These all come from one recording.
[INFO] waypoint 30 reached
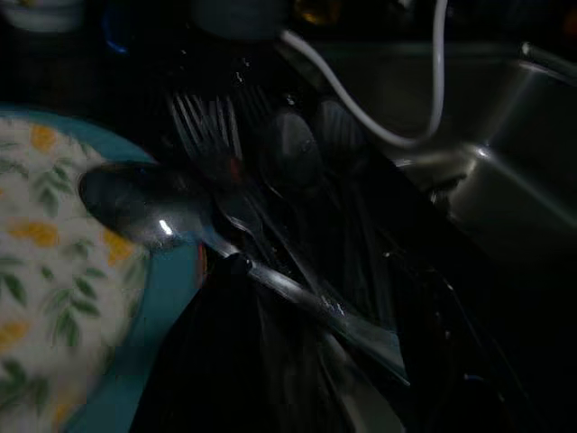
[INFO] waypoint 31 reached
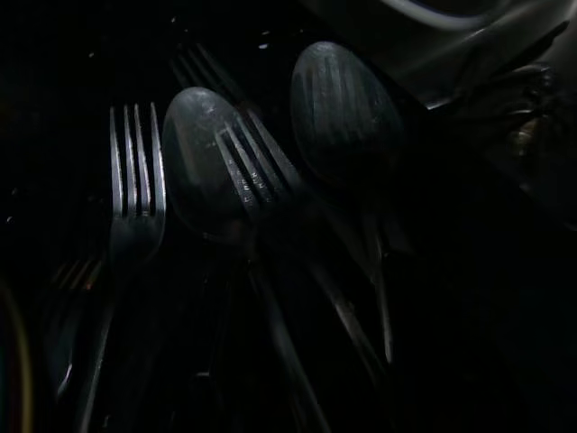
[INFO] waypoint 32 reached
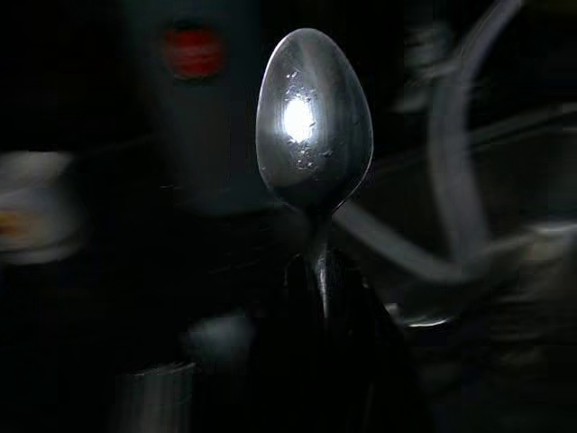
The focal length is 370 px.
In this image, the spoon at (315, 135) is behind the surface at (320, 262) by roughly 26 mm.
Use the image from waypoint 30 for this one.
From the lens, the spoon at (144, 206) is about 159 mm away.
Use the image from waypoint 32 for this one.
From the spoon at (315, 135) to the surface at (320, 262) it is 47 mm.
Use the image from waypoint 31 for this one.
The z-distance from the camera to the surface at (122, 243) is 142 mm.
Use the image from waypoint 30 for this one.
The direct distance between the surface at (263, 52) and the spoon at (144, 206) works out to 301 mm.
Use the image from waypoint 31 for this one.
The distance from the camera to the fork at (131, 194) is 146 mm.
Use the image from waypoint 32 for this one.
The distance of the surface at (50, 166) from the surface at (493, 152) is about 541 mm.
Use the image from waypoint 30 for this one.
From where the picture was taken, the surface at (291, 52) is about 452 mm away.
